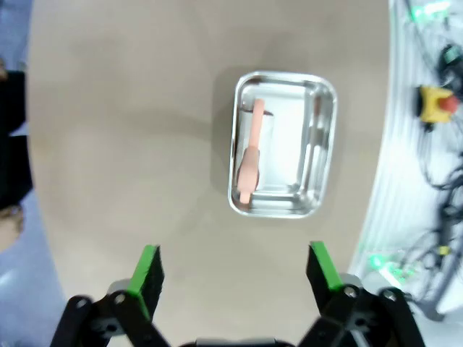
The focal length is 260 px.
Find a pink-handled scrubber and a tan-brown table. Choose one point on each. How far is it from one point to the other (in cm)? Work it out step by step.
Pink-handled scrubber: pixel (250, 161), depth ≈ 30.0 cm
Tan-brown table: pixel (130, 144), depth ≈ 36.9 cm
Difference in the image plane ≈ 17.4 cm
Depth difference = 36.9 − 30.0 = 6.9 cm
Total distance = √(difference in the image plane² + depth difference²) = √(17.4² + 6.9²) = 18.7 cm
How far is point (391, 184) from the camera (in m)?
0.555
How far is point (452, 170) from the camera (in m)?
0.548
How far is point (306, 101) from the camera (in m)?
0.354
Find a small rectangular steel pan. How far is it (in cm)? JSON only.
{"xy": [283, 143], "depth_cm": 37.4}
